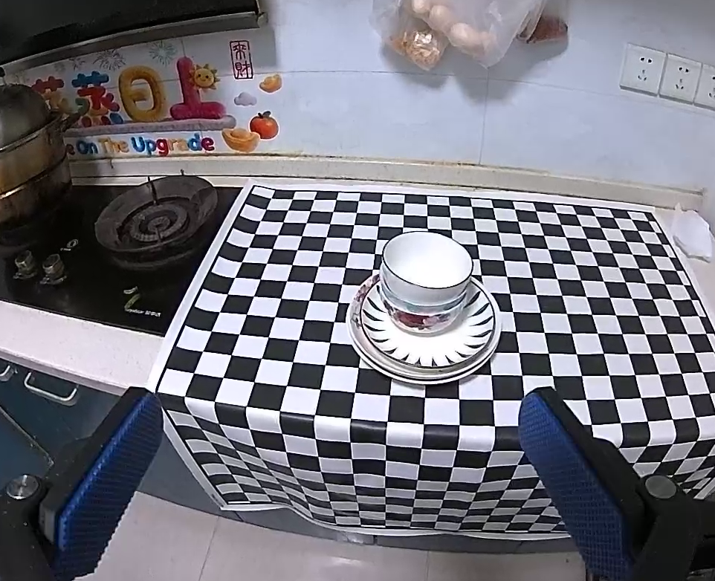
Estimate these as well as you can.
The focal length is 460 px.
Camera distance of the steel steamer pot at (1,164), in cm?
64.1 cm
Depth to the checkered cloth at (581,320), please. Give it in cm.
62.3 cm
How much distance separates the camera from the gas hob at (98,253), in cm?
75.1 cm
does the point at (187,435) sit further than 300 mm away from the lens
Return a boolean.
true
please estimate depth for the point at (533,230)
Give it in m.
0.779 m
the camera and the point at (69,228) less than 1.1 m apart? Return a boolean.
true
